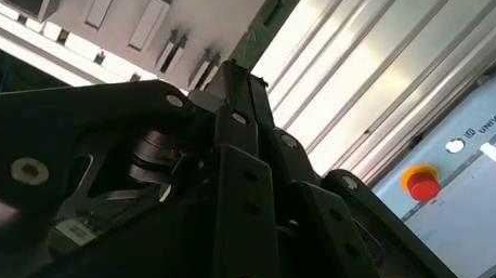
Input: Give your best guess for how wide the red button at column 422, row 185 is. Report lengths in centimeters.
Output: roughly 2.8 cm
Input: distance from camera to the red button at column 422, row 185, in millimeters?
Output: Depth: 422 mm.
